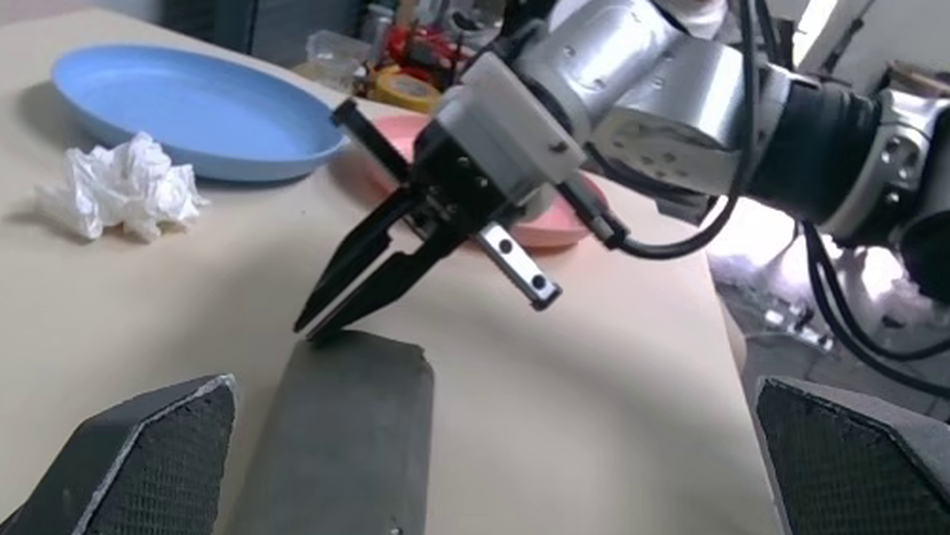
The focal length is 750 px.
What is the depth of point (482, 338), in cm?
40.0
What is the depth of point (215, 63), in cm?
61.7
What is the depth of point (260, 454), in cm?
25.9
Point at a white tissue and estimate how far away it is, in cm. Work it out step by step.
Position in the image: (129, 184)
Edge pixels: (42, 212), (193, 176)
Size in the image = √((193 - 42)² + (212 - 176)²) = 155 px
True size ≈ 8.0 cm
Depth = focal length · true size / size in the image = 750 · 8.0 / 155 = 38.7 cm
